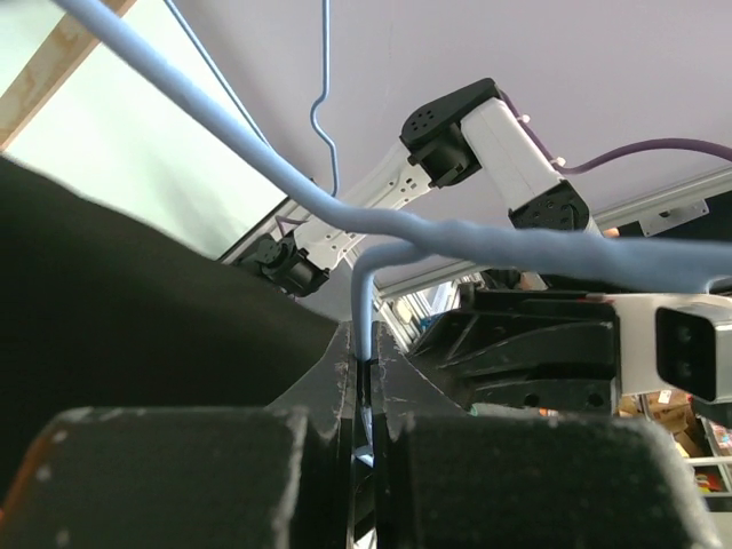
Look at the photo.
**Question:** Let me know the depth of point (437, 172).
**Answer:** 55.8cm

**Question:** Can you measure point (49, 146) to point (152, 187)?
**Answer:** 12.7cm

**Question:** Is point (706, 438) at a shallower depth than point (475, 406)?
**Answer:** no

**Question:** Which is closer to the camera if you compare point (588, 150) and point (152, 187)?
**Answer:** point (152, 187)

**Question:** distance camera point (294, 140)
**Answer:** 89.7cm

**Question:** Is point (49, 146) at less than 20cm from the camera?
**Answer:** no

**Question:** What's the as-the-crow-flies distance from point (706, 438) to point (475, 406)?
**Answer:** 441.6cm

